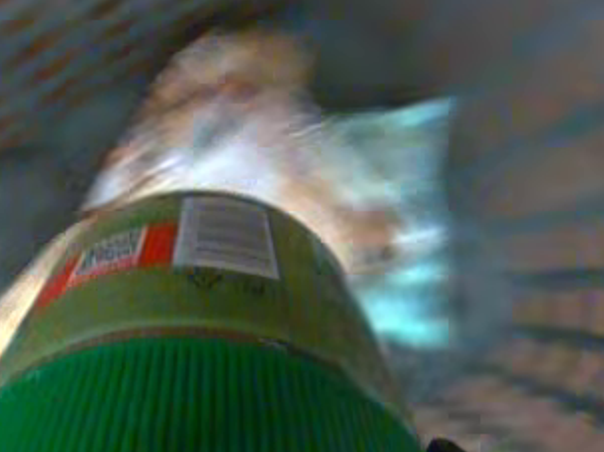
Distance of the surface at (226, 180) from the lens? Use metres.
0.340

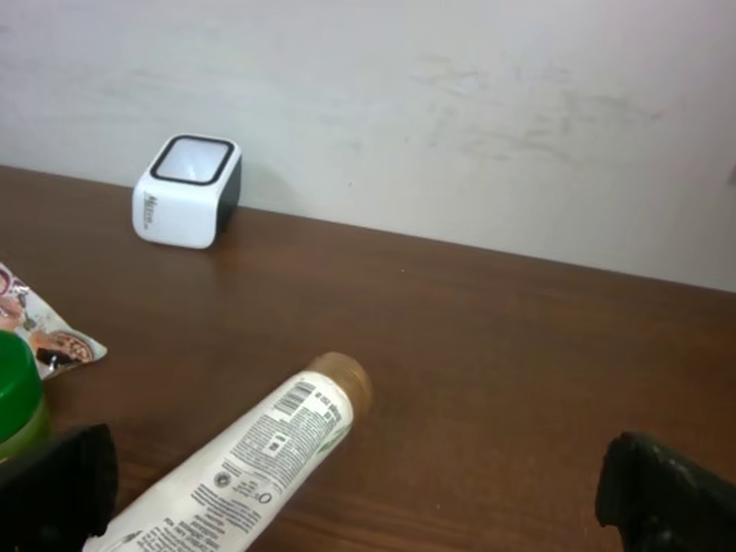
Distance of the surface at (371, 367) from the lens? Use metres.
0.393

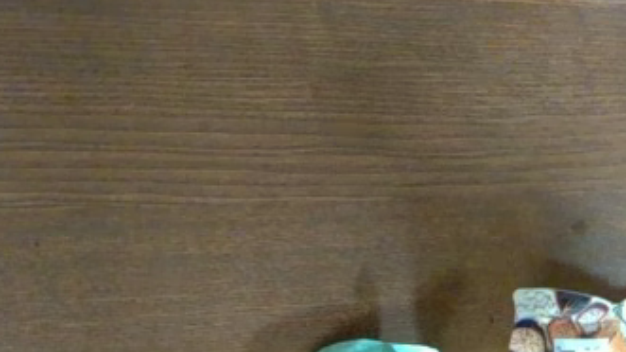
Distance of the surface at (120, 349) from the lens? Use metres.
0.302

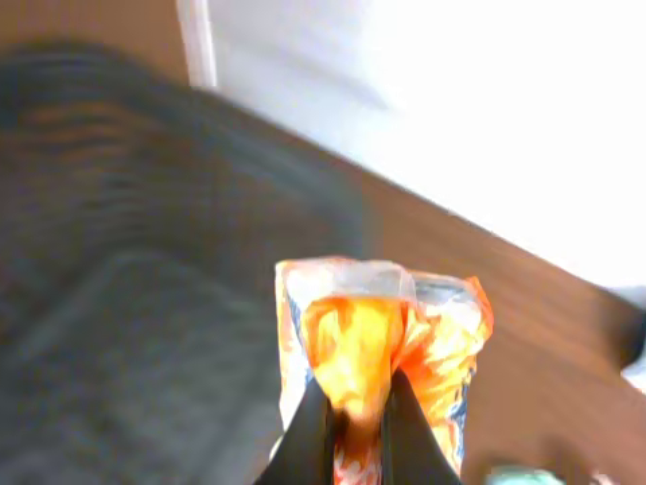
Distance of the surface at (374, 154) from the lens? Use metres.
0.681

